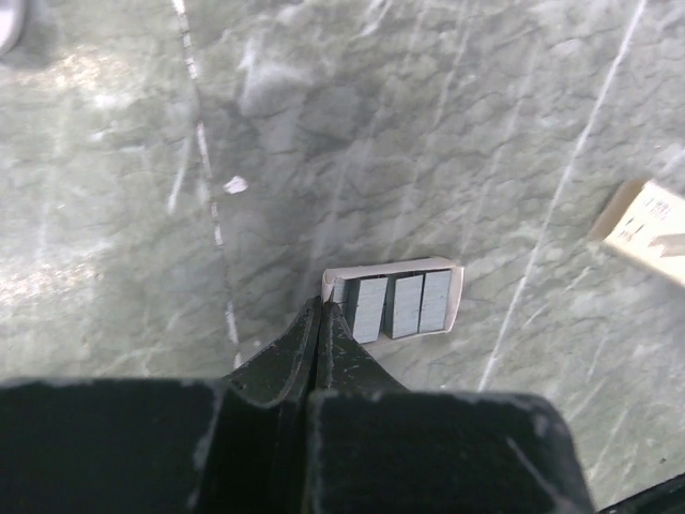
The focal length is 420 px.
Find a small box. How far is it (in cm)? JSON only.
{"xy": [640, 224], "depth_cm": 20.0}
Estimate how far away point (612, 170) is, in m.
0.197
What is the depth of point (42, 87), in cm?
11.6
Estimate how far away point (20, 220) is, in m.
0.124
